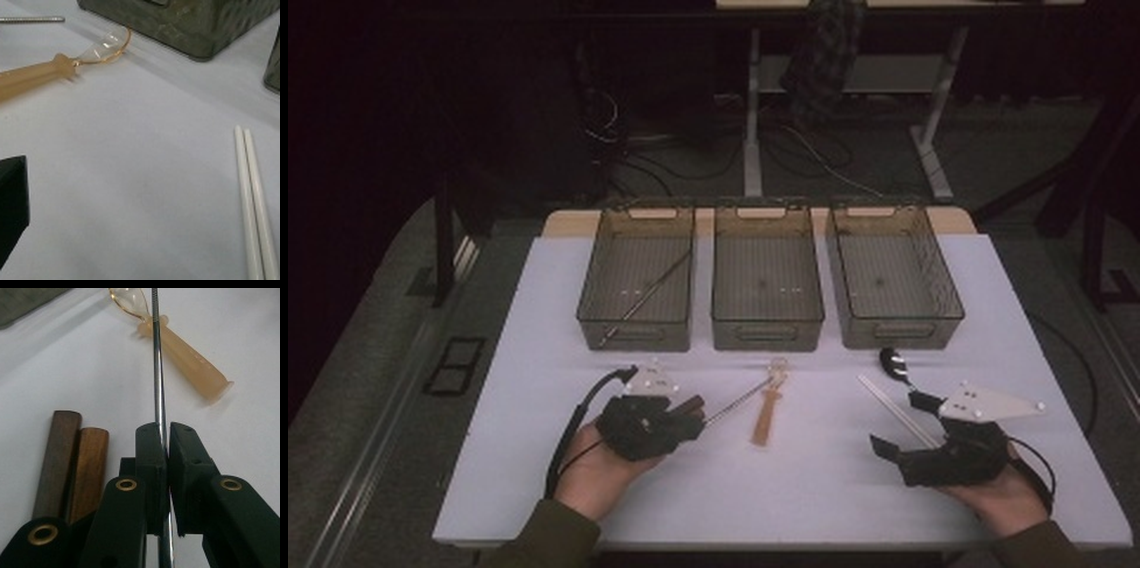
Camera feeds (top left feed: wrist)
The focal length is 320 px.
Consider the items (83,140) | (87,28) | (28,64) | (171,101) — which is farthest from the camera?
(87,28)

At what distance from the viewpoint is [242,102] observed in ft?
0.675

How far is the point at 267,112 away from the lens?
199mm

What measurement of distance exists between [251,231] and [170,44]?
15.5 cm

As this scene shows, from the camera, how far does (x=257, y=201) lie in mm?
155

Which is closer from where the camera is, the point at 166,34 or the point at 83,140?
the point at 83,140

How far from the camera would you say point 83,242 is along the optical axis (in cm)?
14.3

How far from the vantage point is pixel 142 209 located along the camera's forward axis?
15.4 centimetres

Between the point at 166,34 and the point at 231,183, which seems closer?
the point at 231,183

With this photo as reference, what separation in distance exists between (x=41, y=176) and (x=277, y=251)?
0.397ft

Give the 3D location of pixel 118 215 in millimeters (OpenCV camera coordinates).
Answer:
(-11, 37, 152)

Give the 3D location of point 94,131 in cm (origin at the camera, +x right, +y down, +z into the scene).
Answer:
(-2.7, -0.5, 19.0)

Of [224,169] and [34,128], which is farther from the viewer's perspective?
[34,128]

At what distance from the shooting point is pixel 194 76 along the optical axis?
22.5cm

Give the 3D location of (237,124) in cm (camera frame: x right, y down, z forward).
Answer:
(5.8, -0.9, 19.3)

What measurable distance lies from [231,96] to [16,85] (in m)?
0.143

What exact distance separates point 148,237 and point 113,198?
0.027 m

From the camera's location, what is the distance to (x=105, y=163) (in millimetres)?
174

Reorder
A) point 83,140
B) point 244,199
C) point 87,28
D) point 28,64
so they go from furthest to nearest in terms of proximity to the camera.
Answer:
point 87,28 > point 28,64 > point 83,140 > point 244,199

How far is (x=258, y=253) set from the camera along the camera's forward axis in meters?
0.139

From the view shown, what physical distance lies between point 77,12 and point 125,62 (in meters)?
0.098

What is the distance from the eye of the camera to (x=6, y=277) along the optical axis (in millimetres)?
132

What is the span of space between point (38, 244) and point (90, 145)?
0.063 meters
